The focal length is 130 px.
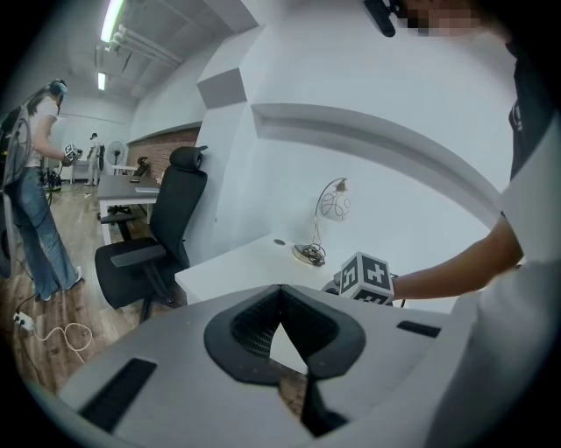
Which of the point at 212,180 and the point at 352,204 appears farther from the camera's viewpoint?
the point at 212,180

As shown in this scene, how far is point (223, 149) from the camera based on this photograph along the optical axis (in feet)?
2.264

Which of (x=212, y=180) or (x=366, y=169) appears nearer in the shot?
(x=366, y=169)

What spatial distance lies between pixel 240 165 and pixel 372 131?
77.9 centimetres

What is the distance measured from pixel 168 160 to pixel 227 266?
6.124 ft

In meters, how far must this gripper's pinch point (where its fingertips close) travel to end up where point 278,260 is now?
0.445

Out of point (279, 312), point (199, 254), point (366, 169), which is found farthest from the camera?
point (199, 254)

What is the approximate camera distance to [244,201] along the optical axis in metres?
0.899

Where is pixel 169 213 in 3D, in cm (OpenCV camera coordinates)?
(-68.9, -5.6, 68.9)

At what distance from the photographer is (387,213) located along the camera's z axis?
1.867 feet

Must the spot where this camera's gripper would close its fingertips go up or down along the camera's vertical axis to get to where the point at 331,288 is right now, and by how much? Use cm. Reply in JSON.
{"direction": "down", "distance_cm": 9.4}

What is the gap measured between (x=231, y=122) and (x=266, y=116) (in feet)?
0.783

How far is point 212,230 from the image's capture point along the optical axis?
0.791m

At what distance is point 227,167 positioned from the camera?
0.699m

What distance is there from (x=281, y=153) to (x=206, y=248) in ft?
2.640

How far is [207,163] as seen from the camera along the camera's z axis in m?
0.757

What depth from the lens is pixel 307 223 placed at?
74.5cm

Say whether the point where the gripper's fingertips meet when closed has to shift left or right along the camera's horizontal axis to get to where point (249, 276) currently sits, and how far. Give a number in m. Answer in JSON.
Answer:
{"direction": "left", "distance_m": 0.104}

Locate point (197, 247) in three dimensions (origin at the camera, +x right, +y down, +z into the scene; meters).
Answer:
(-0.609, 0.188, 0.884)

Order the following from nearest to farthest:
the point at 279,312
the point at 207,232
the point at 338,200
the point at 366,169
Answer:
1. the point at 279,312
2. the point at 338,200
3. the point at 366,169
4. the point at 207,232

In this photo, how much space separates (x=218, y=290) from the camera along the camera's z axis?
0.304 meters

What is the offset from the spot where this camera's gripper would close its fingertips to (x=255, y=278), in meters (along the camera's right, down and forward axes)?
(-0.084, 0.127, 0.285)

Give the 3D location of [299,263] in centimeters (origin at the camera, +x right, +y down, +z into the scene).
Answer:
(8.7, 18.4, 56.1)

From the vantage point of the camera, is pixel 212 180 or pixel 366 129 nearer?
pixel 366 129

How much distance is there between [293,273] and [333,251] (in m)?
0.339

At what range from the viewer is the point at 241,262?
45.8 cm

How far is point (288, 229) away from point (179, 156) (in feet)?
2.793
